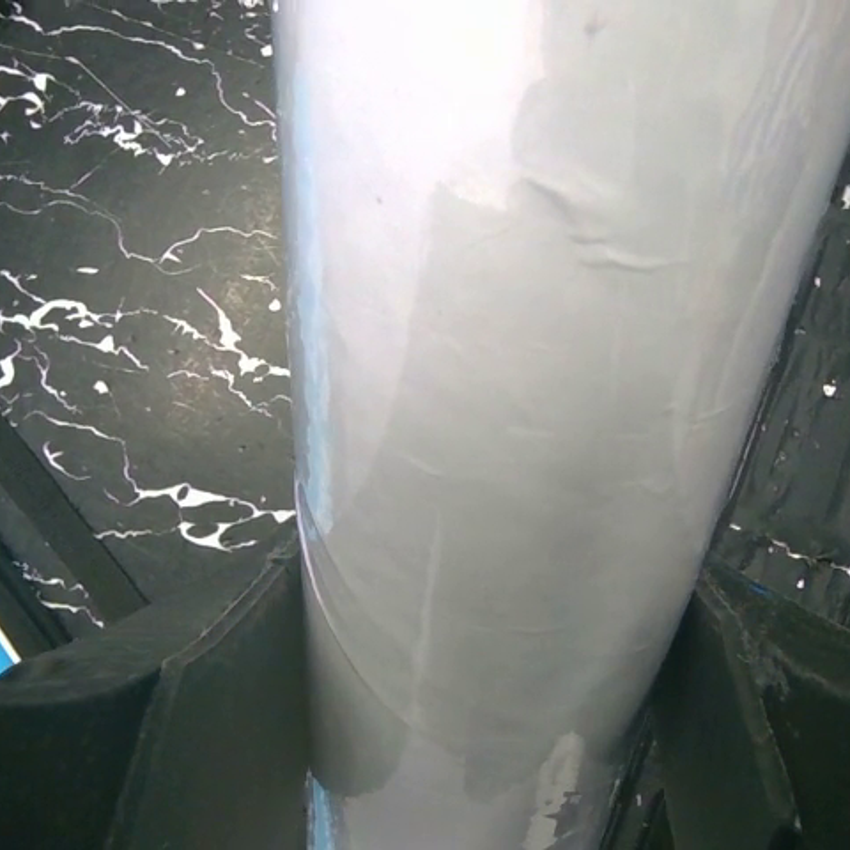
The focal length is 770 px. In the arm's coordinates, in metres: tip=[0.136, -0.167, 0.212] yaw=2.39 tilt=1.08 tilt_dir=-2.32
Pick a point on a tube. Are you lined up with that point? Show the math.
Tube: pixel (562, 160)
Spot straight below the gripper: (482, 523)
Gap right in the image ≈ 0.009 m
Gap up in the image ≈ 0.022 m
Image right, in the arm's axes = (cos(yaw), sin(yaw)) = (cos(2.39), sin(2.39)) = (-0.731, 0.683)
Image up, in the arm's axes = (-sin(yaw), cos(yaw)) = (-0.683, -0.731)
Move = gap right × image right + gap up × image up = 0.009 × (-0.731, 0.683) + 0.022 × (-0.683, -0.731) = (-0.022, -0.010) m
Goal = tip + move = (0.136, -0.167) + (-0.022, -0.010) = (0.114, -0.177) m
Length of the move = √((-0.022)² + (-0.010)²) = 0.024 m
Lined up (within 0.02 m)? 0.024 ≥ 0.02, so no
